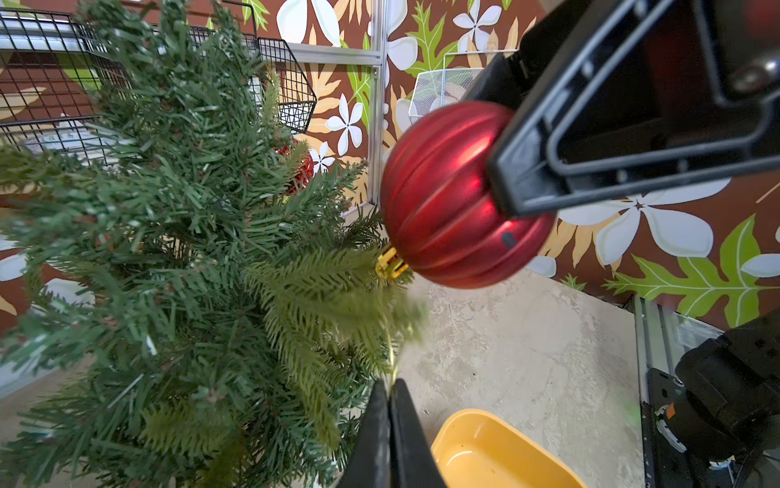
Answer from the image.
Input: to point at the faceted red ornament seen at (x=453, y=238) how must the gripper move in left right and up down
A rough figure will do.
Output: right 2 cm, up 6 cm
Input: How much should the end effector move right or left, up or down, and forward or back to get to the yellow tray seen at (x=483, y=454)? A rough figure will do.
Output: right 12 cm, down 28 cm, forward 12 cm
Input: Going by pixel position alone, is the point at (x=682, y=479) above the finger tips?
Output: no
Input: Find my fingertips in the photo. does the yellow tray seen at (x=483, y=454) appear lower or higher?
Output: lower
